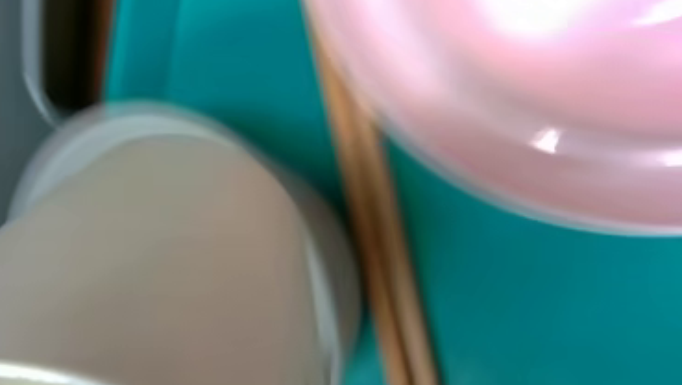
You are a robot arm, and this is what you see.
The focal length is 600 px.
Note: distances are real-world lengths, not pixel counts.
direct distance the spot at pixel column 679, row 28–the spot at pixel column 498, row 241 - 7.3 cm.
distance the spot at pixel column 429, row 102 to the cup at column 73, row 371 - 12.8 cm.
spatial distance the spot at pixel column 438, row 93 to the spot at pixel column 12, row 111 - 14.1 cm.
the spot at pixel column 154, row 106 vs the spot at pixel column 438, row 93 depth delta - 4.9 cm.
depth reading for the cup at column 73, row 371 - 5.8 cm.
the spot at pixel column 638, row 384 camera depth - 17.2 cm.
